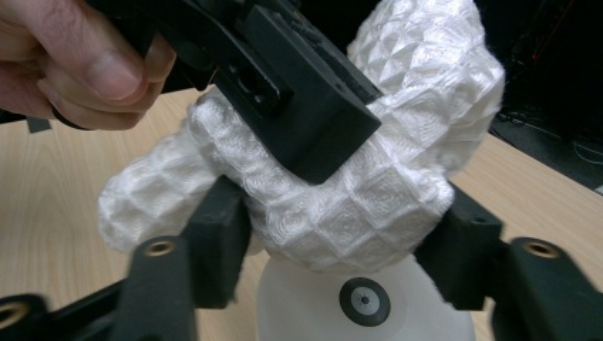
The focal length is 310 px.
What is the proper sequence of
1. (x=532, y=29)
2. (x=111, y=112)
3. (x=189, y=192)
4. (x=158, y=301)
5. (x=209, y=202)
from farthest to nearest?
(x=532, y=29) > (x=111, y=112) > (x=189, y=192) > (x=209, y=202) > (x=158, y=301)

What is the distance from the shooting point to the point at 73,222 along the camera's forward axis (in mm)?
271

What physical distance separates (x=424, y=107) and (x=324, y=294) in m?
0.075

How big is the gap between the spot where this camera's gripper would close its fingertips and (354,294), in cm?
4.2

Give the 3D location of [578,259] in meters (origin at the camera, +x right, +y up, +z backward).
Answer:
(0.260, -0.084, -0.288)

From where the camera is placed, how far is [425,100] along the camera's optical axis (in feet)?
0.256

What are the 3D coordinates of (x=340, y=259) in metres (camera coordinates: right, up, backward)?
(0.011, -0.026, -0.090)

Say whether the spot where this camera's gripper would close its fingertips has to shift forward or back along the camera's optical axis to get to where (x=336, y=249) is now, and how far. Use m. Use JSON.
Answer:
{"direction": "back", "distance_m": 0.033}

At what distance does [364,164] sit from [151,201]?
7.6cm

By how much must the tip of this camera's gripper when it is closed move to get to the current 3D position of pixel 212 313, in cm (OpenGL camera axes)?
(-7.3, -9.7, -11.0)

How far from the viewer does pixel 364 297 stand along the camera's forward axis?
11.4 centimetres

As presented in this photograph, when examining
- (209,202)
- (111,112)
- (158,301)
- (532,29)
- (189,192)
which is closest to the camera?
(158,301)

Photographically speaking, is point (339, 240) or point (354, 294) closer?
point (339, 240)

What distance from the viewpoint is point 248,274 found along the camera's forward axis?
0.247m

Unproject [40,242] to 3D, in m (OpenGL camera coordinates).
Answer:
(-0.215, -0.060, -0.253)

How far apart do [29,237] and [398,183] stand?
1.030 feet

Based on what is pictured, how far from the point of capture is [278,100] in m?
0.070

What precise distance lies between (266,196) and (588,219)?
1.331 feet

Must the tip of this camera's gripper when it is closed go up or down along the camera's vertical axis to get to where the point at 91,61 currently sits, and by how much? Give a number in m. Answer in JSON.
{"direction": "up", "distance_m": 0.041}

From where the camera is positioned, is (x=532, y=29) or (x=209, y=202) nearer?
(x=209, y=202)

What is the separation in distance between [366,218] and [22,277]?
28.2 centimetres

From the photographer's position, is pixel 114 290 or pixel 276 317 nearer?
pixel 114 290

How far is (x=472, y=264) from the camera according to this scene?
6.8cm

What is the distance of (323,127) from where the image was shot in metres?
0.070

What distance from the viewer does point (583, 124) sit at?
1.583 metres

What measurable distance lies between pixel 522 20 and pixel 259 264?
1.907 meters

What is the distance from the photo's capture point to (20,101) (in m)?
0.142
